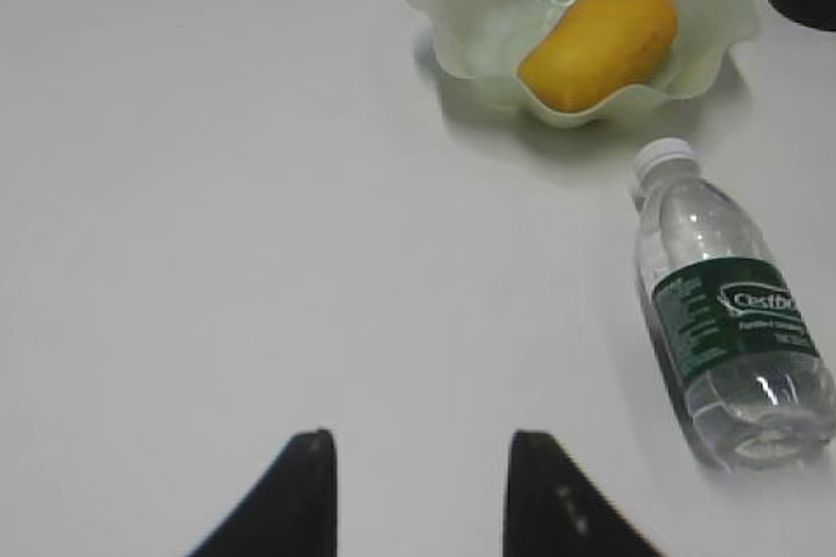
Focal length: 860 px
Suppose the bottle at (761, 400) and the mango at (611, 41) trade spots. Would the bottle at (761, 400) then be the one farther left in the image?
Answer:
Yes
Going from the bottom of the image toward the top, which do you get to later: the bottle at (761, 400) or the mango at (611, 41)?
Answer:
The mango
